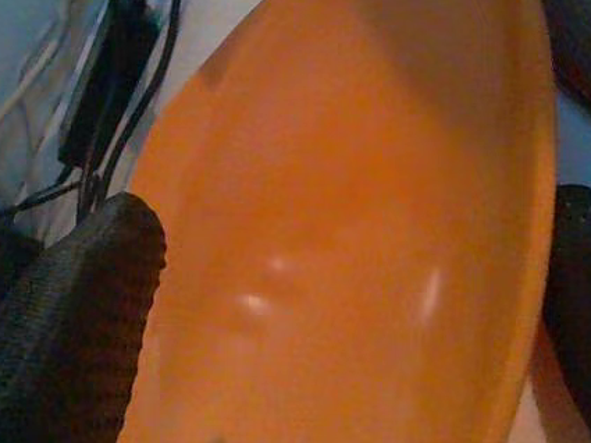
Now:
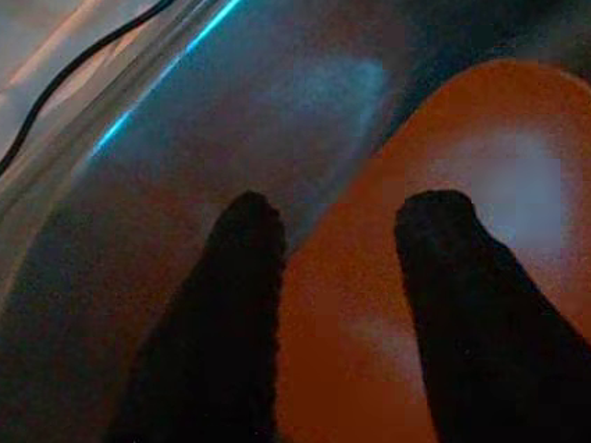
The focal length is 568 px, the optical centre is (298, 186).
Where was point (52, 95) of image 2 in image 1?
out of view
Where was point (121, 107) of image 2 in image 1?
out of view
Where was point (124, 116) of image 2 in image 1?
out of view
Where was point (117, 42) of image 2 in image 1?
out of view
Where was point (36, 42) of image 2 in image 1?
out of view
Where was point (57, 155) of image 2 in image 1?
out of view
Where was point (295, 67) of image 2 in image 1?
out of view
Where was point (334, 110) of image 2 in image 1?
out of view
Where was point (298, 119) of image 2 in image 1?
out of view
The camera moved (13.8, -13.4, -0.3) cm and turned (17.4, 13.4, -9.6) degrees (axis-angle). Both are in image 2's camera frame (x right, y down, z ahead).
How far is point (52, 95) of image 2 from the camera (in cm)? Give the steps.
Match in image 1: out of view, so can't triangulate
Depth by eye ≈ 39.1 cm
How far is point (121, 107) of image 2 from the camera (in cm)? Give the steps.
Match in image 1: out of view, so can't triangulate
Depth by eye ≈ 32.1 cm
